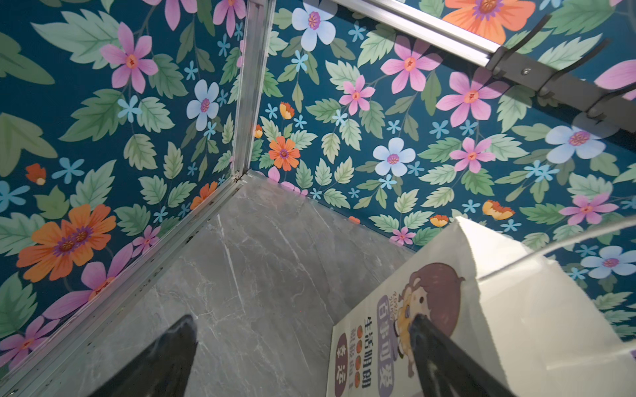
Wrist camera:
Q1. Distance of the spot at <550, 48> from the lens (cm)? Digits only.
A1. 33.5

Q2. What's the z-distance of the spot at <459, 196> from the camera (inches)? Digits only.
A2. 19.6

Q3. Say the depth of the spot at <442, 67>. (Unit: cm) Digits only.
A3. 39.0

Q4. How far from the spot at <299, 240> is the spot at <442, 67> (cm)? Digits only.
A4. 40.7

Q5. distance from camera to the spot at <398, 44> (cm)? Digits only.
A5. 39.2

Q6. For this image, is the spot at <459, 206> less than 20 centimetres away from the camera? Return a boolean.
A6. False

